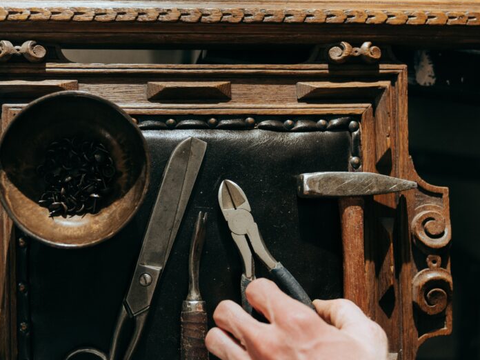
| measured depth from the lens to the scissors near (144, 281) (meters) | 0.582 |
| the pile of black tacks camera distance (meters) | 0.564 |
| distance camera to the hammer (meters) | 0.591 |
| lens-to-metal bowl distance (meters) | 0.564 |
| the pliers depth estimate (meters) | 0.586 |
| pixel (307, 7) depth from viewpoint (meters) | 0.604 |
